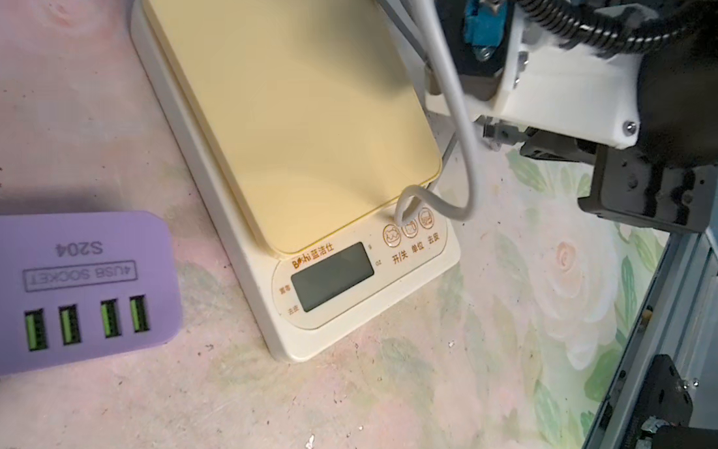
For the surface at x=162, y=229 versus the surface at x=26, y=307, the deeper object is the surface at x=162, y=229.
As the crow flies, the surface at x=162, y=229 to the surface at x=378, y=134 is 0.117 meters.
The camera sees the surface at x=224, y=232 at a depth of 0.203 meters.
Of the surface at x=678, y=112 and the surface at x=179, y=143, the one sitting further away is the surface at x=179, y=143.
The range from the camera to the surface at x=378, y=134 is 0.235 meters.
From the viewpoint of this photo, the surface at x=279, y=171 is 0.198 meters away.
